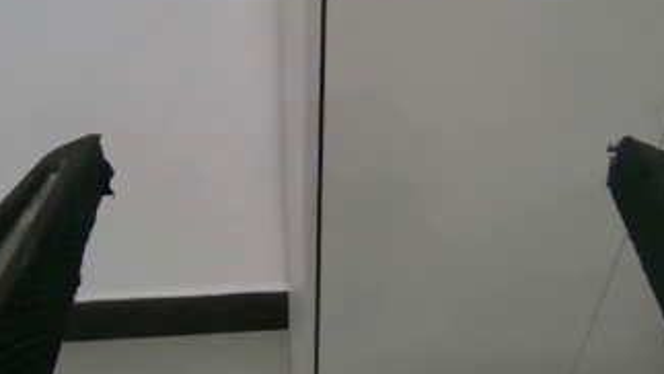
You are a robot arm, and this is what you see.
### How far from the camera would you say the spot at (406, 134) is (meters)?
0.337

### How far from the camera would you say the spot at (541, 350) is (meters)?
0.469

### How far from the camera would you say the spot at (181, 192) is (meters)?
0.586

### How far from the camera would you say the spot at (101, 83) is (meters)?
0.519

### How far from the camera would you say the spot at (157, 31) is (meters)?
0.502

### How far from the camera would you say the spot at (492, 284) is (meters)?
0.418

